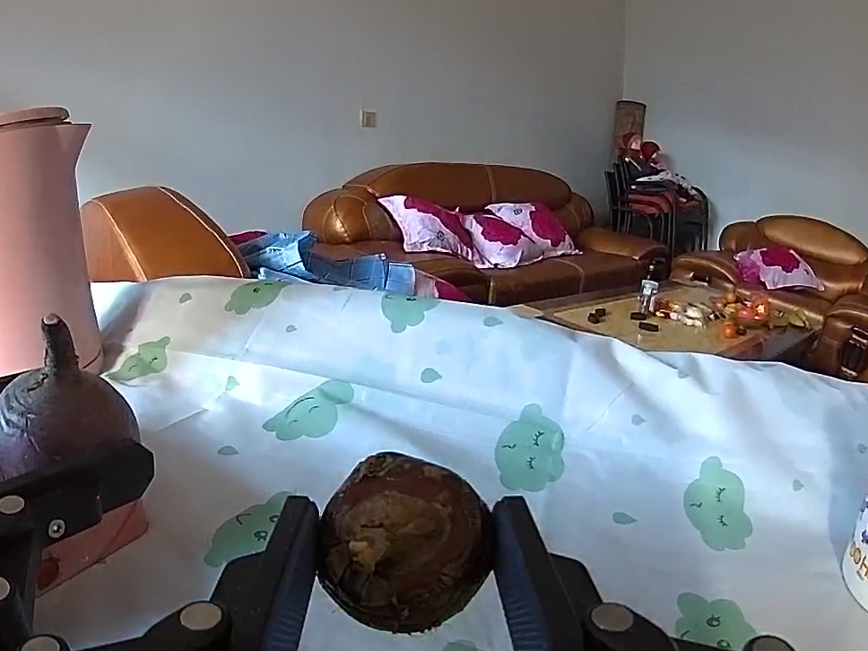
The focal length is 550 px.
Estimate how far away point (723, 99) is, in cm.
331.4
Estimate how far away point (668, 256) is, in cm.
324.7
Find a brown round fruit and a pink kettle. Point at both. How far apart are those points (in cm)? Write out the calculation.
Brown round fruit: at (406, 538), depth ≈ 10.6 cm
Pink kettle: at (8, 214), depth ≈ 31.7 cm
Offset across the image ≈ 32.5 cm
Depth offset = 31.7 - 10.6 = 21.1 cm
Total distance = √(offset across the image² + depth offset²) = √(32.5² + 21.1²) = 38.7 cm
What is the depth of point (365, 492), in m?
0.114
